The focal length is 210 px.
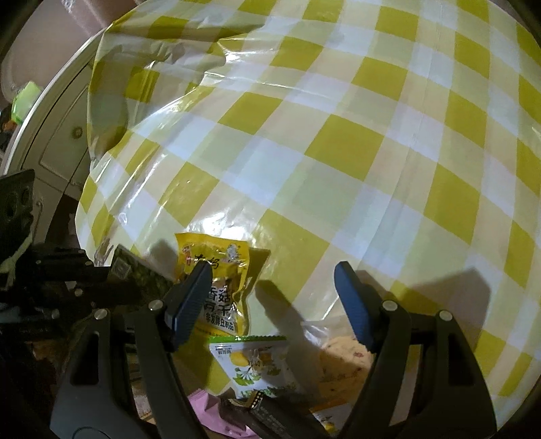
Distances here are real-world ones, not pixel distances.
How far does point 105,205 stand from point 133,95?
188mm

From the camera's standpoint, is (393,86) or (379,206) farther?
(393,86)

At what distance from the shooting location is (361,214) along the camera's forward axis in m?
0.147

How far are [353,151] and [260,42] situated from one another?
0.223 m

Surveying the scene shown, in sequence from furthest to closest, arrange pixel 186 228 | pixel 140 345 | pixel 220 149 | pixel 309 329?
pixel 220 149 > pixel 186 228 > pixel 309 329 > pixel 140 345

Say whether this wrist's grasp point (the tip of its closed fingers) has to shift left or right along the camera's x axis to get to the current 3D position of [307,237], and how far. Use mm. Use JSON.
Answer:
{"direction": "right", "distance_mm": 24}

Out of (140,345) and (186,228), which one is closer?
(140,345)

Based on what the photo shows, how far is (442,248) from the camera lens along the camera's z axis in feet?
0.395

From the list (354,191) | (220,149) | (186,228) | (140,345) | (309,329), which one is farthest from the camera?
(220,149)

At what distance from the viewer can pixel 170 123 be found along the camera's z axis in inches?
9.63

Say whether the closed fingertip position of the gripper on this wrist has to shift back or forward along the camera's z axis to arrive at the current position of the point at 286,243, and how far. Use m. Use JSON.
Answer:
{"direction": "forward", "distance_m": 0.025}

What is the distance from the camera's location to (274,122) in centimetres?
19.7

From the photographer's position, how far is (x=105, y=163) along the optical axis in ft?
0.885

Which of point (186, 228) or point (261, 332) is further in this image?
point (186, 228)

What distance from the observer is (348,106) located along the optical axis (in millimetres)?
182

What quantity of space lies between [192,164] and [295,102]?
12.7cm

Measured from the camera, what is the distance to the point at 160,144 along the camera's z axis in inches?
9.21

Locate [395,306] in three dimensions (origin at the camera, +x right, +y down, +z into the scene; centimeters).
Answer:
(4.9, 3.8, 6.6)

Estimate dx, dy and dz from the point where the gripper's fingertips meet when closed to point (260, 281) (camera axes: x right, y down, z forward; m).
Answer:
(-0.011, 0.016, 0.020)

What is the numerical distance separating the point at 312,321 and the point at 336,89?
222mm

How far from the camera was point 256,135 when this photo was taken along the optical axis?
7.74 inches

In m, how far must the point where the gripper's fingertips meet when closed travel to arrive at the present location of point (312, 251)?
0.033

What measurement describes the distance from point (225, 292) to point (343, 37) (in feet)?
1.068

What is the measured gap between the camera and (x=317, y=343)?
12.3cm

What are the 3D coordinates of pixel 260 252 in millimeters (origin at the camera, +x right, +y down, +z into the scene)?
(-10, 32, 157)

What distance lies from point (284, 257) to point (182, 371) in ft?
0.480

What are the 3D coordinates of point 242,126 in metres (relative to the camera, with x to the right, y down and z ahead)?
(-0.033, -0.089, 0.206)
